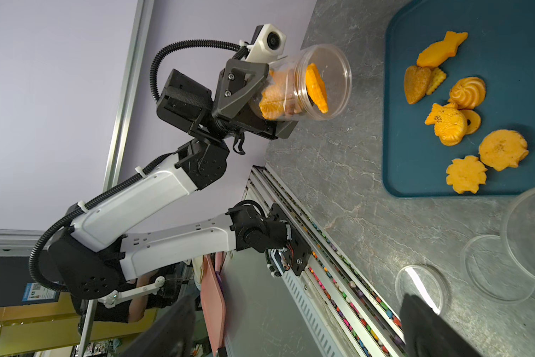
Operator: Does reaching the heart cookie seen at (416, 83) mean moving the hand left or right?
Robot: right
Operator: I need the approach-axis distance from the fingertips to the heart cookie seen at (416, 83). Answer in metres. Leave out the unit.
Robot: 0.304
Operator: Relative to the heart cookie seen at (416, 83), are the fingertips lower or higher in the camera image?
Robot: lower
